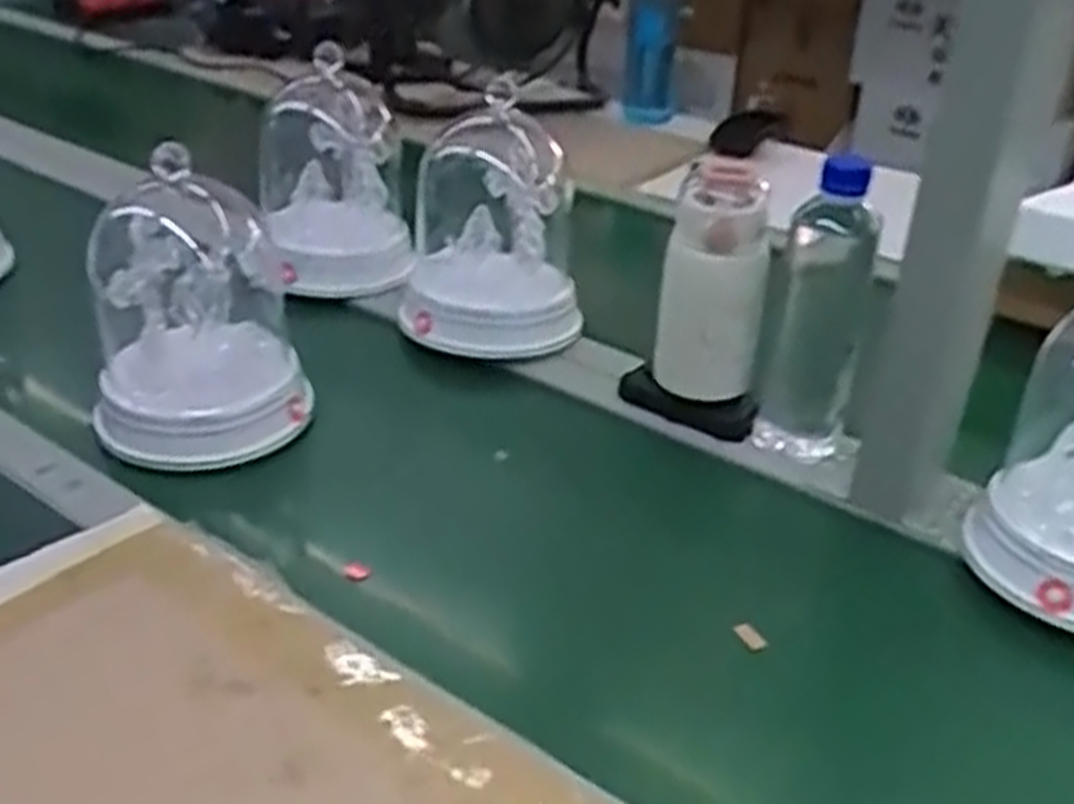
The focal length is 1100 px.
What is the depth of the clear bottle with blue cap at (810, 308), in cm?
75.7
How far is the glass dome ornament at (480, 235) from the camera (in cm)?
89.9
